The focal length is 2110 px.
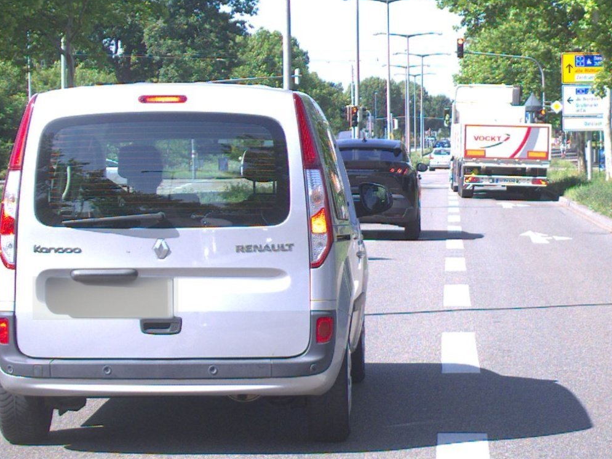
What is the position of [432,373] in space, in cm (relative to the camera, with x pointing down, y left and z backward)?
(94, -83, -1384)

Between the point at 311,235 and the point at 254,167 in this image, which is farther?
the point at 254,167

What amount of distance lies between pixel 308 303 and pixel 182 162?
0.84 m

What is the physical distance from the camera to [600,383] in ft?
43.5

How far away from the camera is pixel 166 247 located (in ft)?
30.8

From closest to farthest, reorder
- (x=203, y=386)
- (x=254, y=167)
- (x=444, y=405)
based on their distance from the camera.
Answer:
1. (x=203, y=386)
2. (x=254, y=167)
3. (x=444, y=405)

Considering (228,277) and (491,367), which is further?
(491,367)

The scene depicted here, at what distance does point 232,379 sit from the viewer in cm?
938

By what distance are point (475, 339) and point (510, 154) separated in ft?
146

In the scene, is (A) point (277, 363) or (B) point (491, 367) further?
(B) point (491, 367)

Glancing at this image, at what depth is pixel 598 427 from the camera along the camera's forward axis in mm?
11130

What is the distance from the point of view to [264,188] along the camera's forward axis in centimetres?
942

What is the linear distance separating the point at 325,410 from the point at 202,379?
0.56m

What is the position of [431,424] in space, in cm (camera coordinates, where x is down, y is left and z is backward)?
(104, -68, -1135)

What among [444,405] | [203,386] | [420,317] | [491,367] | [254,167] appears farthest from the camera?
[420,317]

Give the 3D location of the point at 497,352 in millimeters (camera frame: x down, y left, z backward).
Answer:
(883, -1378, -15184)

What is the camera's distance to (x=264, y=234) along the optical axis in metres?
9.36

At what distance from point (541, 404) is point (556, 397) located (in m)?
0.29

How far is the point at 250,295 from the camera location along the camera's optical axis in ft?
31.0

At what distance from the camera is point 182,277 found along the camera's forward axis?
30.9 ft

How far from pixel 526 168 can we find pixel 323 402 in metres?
53.0

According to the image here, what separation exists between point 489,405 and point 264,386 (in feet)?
9.68

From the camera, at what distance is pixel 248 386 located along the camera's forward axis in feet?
30.6
